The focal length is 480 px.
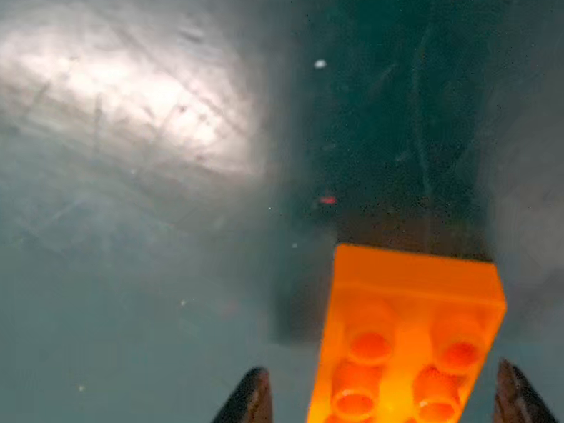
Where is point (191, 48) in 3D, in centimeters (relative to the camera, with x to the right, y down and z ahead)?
(-1.4, -2.5, 7.8)

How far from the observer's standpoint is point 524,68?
0.237 ft

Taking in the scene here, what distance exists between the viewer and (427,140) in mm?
82

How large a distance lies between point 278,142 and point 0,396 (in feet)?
0.32

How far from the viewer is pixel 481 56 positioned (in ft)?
0.23

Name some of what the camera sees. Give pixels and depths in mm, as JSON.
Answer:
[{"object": "orange brick", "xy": [415, 291], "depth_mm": 82}]

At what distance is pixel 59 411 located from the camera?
138 mm

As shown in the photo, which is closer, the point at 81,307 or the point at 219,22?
the point at 219,22

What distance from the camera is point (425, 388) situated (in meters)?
0.09

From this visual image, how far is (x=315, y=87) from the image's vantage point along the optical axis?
3.11 inches

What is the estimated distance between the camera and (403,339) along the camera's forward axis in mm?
86

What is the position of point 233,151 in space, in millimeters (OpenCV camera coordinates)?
(-8, -11, 89)

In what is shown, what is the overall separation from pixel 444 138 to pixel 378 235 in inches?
0.92

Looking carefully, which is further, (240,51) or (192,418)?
(192,418)

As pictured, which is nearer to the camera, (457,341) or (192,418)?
(457,341)

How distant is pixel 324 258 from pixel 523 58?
0.172ft

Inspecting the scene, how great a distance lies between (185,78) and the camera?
3.20 inches
